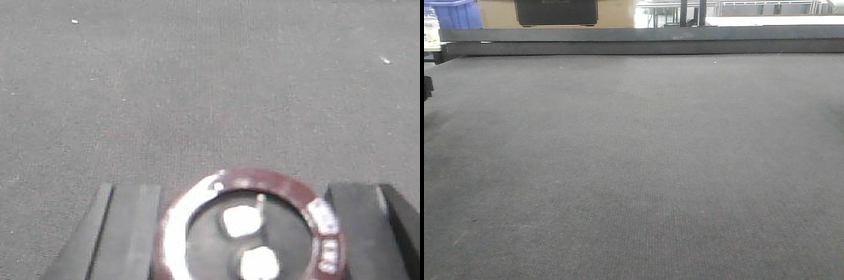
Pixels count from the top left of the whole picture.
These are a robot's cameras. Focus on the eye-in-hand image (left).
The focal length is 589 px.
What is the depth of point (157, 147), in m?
0.46
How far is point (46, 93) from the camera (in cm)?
50.7
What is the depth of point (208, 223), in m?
0.09
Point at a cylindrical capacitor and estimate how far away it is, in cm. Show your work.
Location: (250, 259)
Edge pixels: (153, 271), (344, 271)
Apparent span = 344 - 153 = 191 px
Physical span ≈ 2.8 cm
Depth = focal length * physical span / apparent span = 589 * 2.8 / 191 = 8.6 cm
